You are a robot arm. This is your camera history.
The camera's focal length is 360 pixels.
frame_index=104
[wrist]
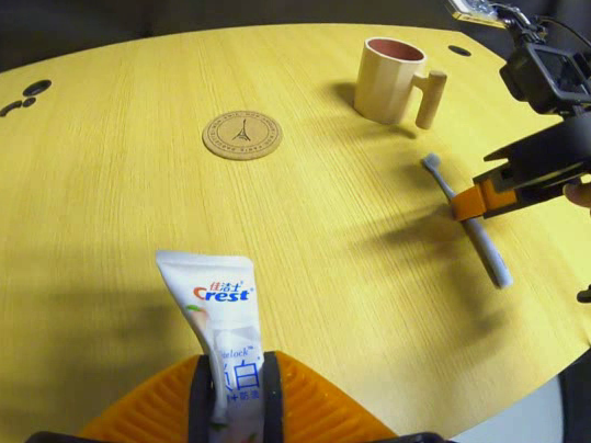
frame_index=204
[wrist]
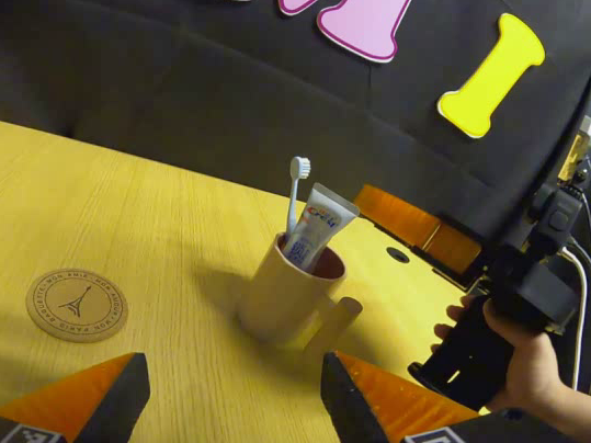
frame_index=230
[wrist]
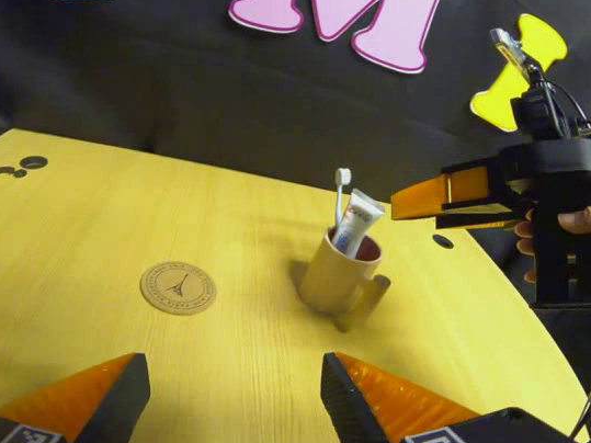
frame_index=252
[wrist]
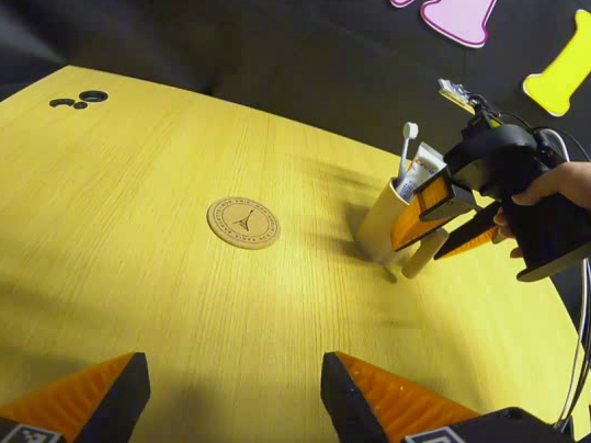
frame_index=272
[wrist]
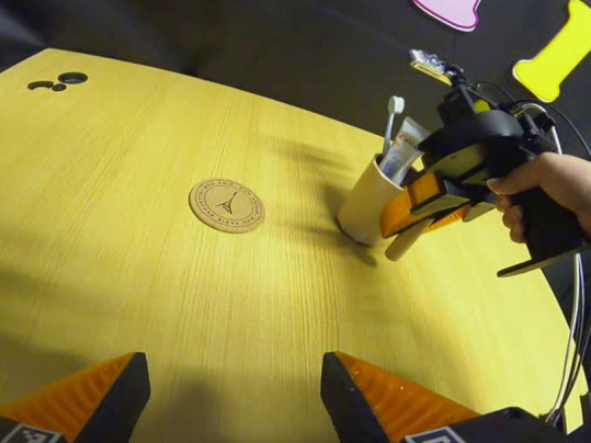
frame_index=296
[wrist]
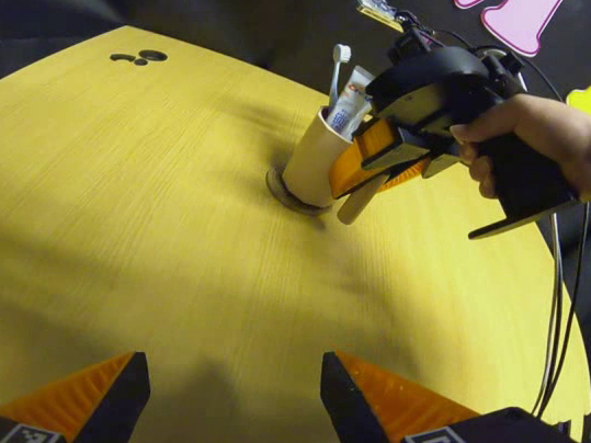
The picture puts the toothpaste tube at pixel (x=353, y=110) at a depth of 0.314 meters.
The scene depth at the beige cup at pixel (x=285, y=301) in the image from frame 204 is 0.293 meters.
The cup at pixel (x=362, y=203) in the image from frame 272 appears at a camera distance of 0.404 meters.
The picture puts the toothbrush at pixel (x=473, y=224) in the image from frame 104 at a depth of 0.313 meters.
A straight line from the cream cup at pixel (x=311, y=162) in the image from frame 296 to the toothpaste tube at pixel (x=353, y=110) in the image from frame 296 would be 0.073 meters long.
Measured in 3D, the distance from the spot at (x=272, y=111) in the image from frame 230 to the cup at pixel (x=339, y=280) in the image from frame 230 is 0.370 meters.
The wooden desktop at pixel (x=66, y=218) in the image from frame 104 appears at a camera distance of 0.275 meters.
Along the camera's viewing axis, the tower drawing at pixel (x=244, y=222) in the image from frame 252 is 0.399 meters out.
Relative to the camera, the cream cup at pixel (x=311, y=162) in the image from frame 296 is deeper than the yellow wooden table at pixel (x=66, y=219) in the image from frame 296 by 0.106 meters.
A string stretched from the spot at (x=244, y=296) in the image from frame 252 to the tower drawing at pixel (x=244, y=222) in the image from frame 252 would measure 0.114 meters.
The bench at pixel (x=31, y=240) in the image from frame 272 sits 0.242 meters from the camera.
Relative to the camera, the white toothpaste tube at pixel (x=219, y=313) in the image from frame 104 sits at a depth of 0.128 meters.
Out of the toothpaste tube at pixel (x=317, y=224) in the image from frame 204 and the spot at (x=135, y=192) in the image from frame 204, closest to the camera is the toothpaste tube at pixel (x=317, y=224) in the image from frame 204.
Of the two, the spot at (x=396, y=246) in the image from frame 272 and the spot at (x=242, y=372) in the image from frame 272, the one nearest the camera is the spot at (x=242, y=372) in the image from frame 272.
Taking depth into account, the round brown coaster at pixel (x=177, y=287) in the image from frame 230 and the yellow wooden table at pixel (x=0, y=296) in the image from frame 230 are 0.201 meters apart.
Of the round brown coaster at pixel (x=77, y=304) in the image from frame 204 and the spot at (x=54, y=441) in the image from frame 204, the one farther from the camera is the round brown coaster at pixel (x=77, y=304) in the image from frame 204.
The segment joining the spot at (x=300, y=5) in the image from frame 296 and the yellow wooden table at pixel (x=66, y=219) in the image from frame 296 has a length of 0.552 meters.
